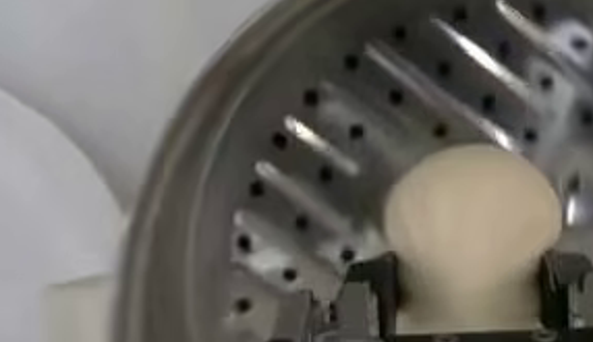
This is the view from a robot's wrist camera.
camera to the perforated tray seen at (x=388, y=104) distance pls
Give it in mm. 295 millimeters from the camera.
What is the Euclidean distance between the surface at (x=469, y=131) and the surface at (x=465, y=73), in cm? Around 2.6 centimeters, point to point.
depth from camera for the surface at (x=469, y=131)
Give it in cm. About 29.3 centimeters from the camera.
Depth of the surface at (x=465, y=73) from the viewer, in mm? Close to 290 millimeters.
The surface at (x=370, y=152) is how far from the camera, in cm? The camera is 29.8 centimeters from the surface at (x=370, y=152).
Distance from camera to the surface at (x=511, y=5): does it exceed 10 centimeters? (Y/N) Y
